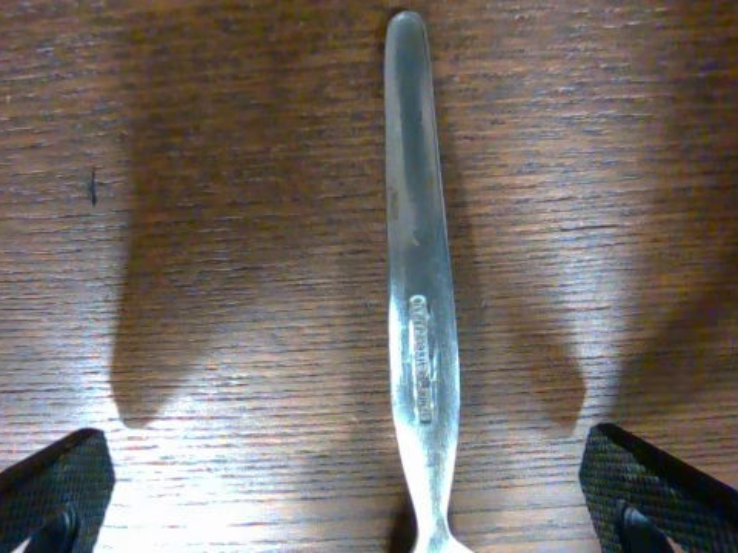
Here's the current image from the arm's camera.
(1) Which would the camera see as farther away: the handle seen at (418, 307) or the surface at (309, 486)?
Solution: the surface at (309, 486)
